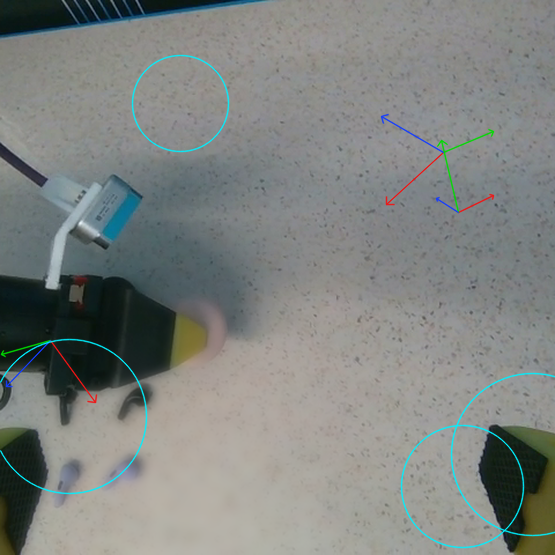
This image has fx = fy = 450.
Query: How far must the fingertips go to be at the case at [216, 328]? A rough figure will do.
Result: 10 inches, roughly.
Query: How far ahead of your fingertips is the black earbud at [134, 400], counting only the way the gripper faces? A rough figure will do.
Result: Something like 9 inches.
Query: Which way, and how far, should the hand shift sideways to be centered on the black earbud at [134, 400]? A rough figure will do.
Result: That's 4 inches to the left.
